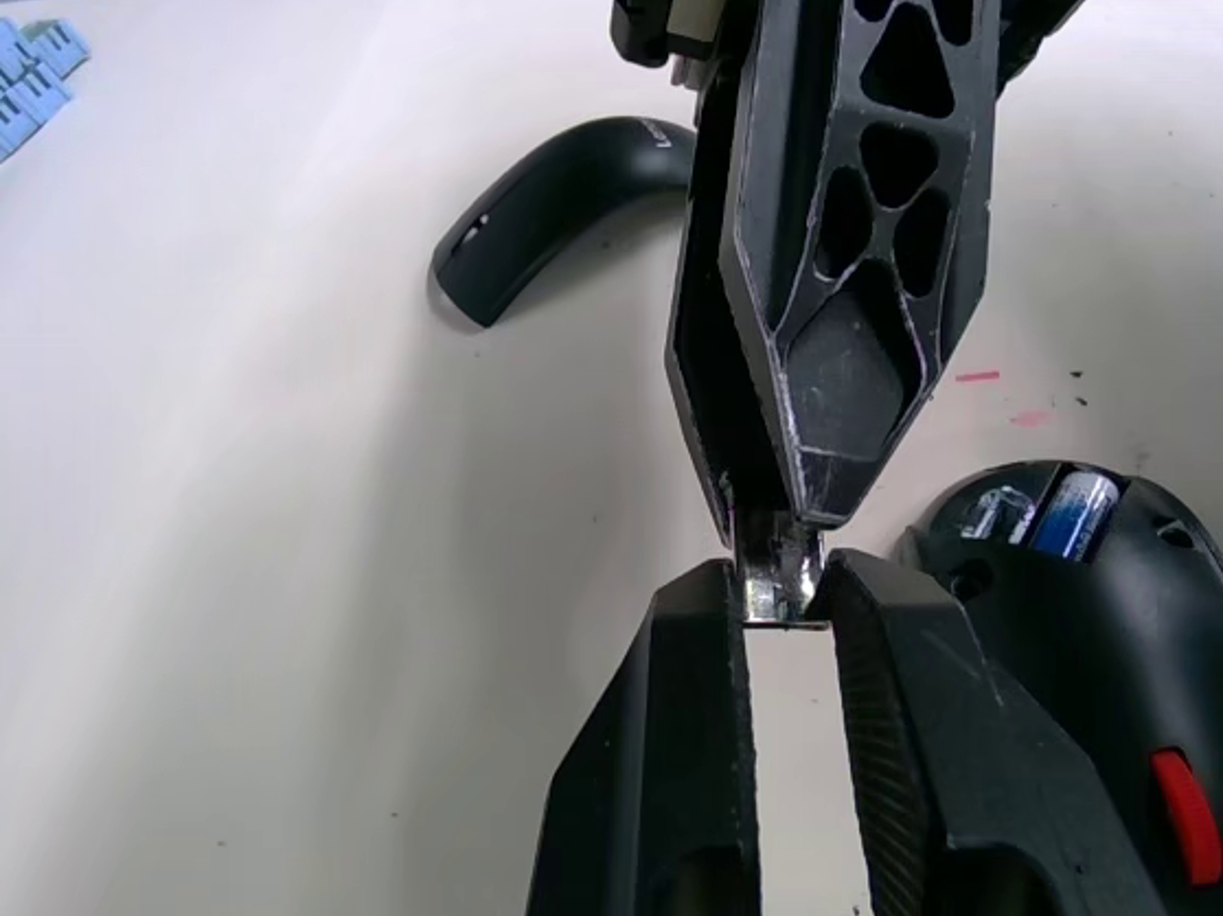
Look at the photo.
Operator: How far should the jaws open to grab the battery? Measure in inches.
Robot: 0.5 inches.
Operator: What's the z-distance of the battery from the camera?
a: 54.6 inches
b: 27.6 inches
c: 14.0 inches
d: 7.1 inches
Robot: d
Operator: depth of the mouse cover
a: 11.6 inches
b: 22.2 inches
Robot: a
